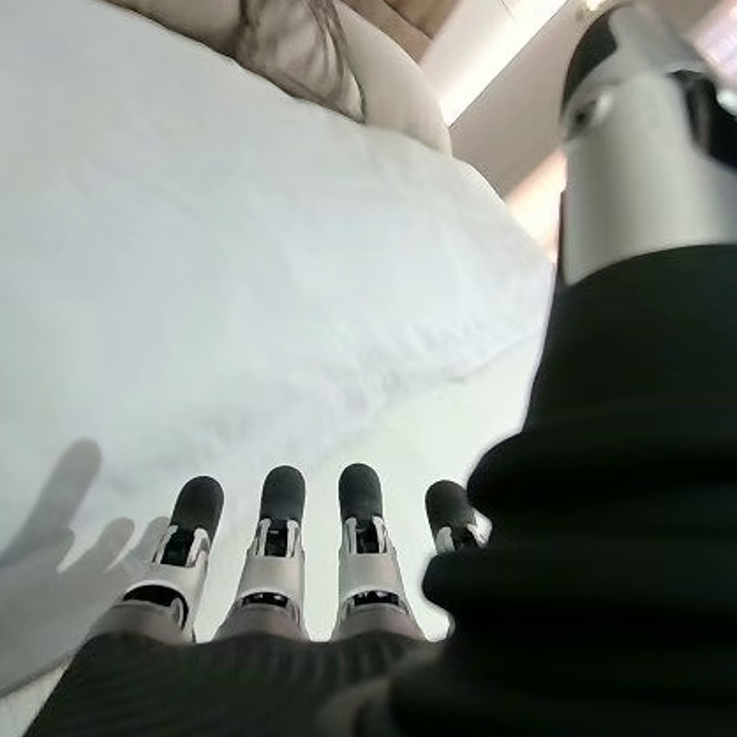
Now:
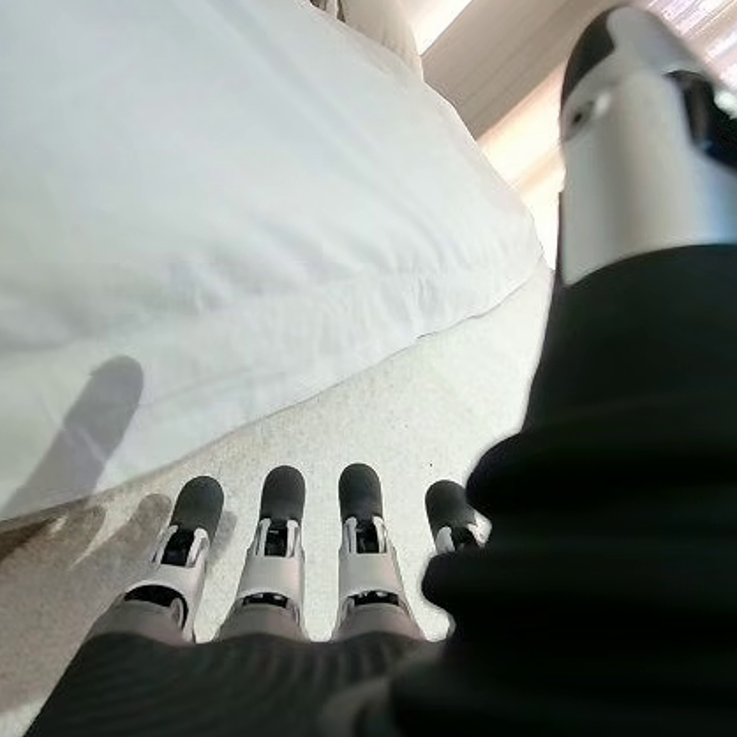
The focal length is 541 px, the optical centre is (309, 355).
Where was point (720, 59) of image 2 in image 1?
out of view
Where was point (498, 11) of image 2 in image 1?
[534, 68]
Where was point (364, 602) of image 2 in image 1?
on the gripper
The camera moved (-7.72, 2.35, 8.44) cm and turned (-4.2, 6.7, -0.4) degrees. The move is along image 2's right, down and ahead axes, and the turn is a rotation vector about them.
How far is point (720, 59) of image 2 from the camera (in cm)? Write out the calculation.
Same point in image 1: out of view, so can't triangulate
Estimated depth ≈ 203.6 cm
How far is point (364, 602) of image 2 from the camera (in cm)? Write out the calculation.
Same point in image 1: it moves with the camera, so can't triangulate
Estimated depth ≈ 9.8 cm
